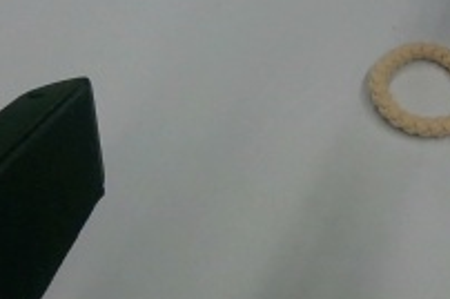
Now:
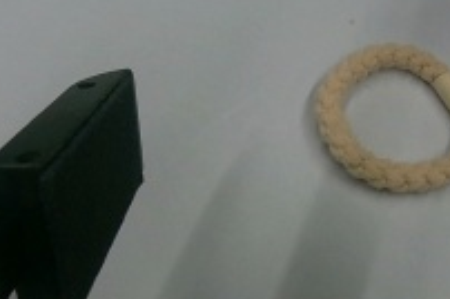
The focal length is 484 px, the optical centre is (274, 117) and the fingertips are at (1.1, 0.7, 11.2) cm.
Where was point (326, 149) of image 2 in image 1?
[376, 109]
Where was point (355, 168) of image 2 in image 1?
[395, 120]
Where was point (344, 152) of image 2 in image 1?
[388, 111]
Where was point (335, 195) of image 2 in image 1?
[381, 138]
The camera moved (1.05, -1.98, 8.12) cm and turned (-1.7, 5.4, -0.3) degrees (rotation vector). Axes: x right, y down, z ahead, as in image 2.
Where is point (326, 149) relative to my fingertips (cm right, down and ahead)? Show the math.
Same point in image 1: (376, 109)
Lens distortion: small
Corrected for the turn = (376, 109) rotated by (1.7, -5.4, 0.3) degrees = (329, 95)
Parallax in y = 95 - 149 = -54 px
Pixels from centre = 95 - 117 = -22 px
Depth = (focal length × move down - pixels from centre × move ahead) / parallax = (484 × (-1.98) - (-22) × 8.12) / (-54) = (-958.32 - (-178.64)) / (-54) = -779.68 / (-54) = 14.4 cm
Right of the camera = (x - centre x) × depth / focal length = (326 - 274) × 14.4 / 484 = 1.5 cm
Down from the camera = (y - centre y) × depth / focal length = (149 - 117) × 14.4 / 484 = 1.0 cm
From the fingertips = (right, down, depth) - fingertips = (1.5, 1.0, 14.4) - (1.1, 0.7, 11.2) = (0.4, 0.3, 3.2) cm
Between the fingers? no
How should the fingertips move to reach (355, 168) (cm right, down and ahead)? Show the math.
Same point in image 1: (395, 120)
Lens distortion: small
Corrected for the turn = (395, 120) rotated by (1.7, -5.4, 0.3) degrees = (348, 106)
Parallax in y = 106 - 168 = -62 px
Pixels from centre = 106 - 117 = -11 px
Depth = (focal length × move down - pixels from centre × move ahead) / parallax = (484 × (-1.98) - (-11) × 8.12) / (-62) = (-958.32 - (-89.32)) / (-62) = -869 / (-62) = 14.0 cm
Right of the camera = (x - centre x) × depth / focal length = (355 - 274) × 14.0 / 484 = 2.3 cm
Down from the camera = (y - centre y) × depth / focal length = (168 - 117) × 14.0 / 484 = 1.5 cm
From the fingertips = (right, down, depth) - fingertips = (2.3, 1.5, 14.0) - (1.1, 0.7, 11.2) = (1.2, 0.8, 2.8) cm
Between the fingers? no
